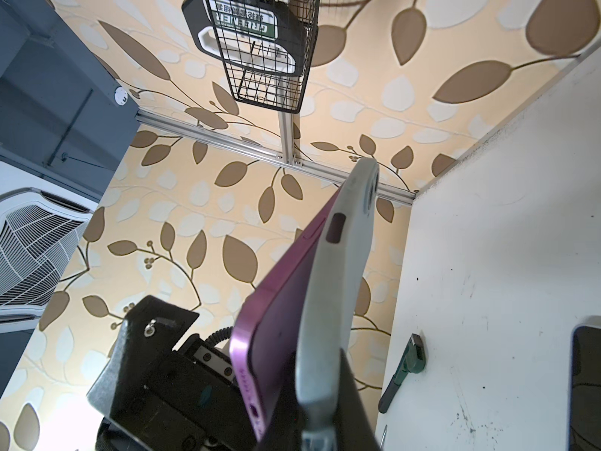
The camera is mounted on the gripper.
<question>Is it the surface at (564, 407) or the surface at (346, 344) that's closer to the camera? Reply in plain English.</question>
<answer>Of the surface at (346, 344) and the surface at (564, 407), the one nearer the lens is the surface at (346, 344).</answer>
<question>Give me the range from the camera to the surface at (585, 407). Reply in plain English.</question>
<answer>The range from the camera to the surface at (585, 407) is 19.8 cm.</answer>
<question>From where the camera sits, does the surface at (353, 414) lie nearer than the surface at (233, 285)? (Y/N)</question>
<answer>Y</answer>
